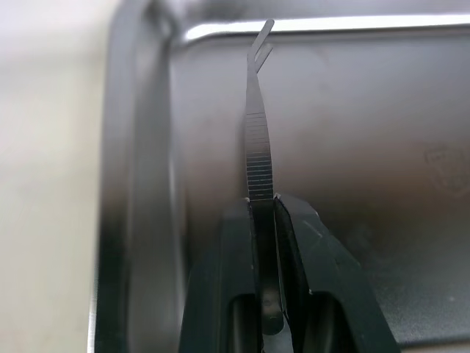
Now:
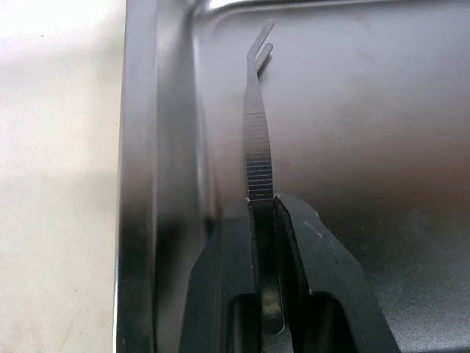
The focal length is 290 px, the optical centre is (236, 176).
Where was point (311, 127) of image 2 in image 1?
[272, 144]
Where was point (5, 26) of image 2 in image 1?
out of view
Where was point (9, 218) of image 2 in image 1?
out of view
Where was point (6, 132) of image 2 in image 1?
out of view
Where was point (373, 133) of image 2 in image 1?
[327, 153]
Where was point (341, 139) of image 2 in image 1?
[298, 157]
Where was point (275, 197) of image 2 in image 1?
on the gripper
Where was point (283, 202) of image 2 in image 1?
on the gripper
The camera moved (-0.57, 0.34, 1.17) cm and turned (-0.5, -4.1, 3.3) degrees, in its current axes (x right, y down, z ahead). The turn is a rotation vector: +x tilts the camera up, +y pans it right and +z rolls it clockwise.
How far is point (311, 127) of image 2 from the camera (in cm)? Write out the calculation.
In image 1: (272, 144)
Lens distortion: small
Corrected for the turn = (272, 144) rotated by (0.5, 4.1, -3.3) degrees = (291, 138)
Shift in x = 291 − 311 = -20 px
Pixels from centre = 291 − 236 = 55 px
Depth = (focal length × move right − pixels from centre × move ahead) / shift = (290 × (-0.57) − 55 × 1.17) / (-20) = (-165.3 − 64.35) / (-20) = -229.65 / (-20) = 11.5 cm
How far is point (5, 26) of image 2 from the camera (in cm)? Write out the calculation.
In image 1: out of view, so can't triangulate
Estimated depth ≈ 16.1 cm
